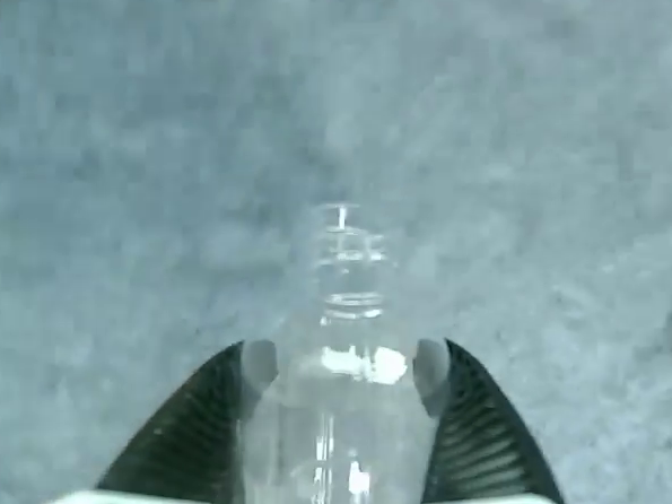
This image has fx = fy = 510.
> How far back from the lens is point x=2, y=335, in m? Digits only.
0.131
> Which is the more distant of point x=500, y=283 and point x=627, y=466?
point x=627, y=466
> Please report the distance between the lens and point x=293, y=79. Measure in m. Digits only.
0.121
